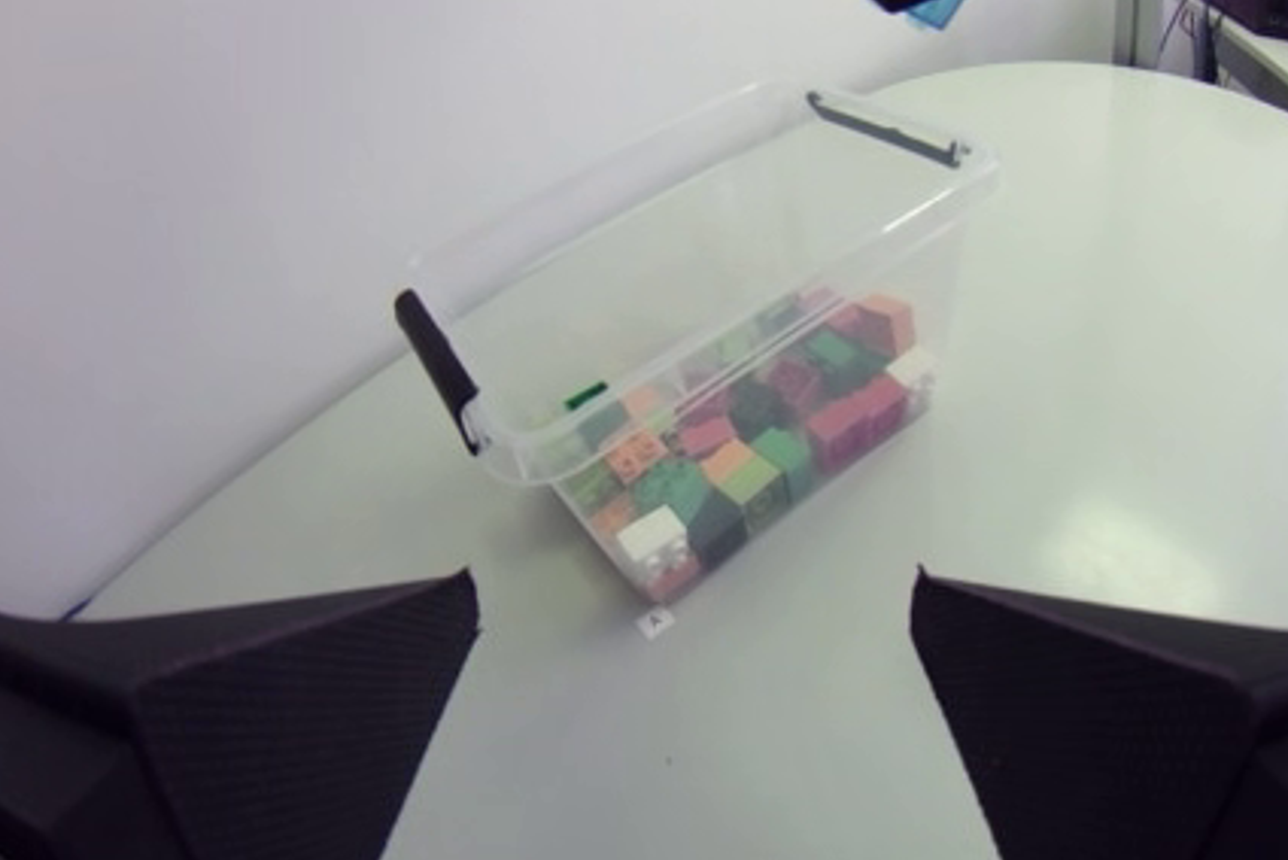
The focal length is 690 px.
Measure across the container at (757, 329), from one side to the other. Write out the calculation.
Real size ≈ 23.0 cm
Edge pixels: (642, 143), (826, 482)
Apparent size = sqrt((826 - 642)^2 + (482 - 143)^2) = 386 px
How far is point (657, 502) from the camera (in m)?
0.314
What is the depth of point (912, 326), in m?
0.354
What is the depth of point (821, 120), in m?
0.403
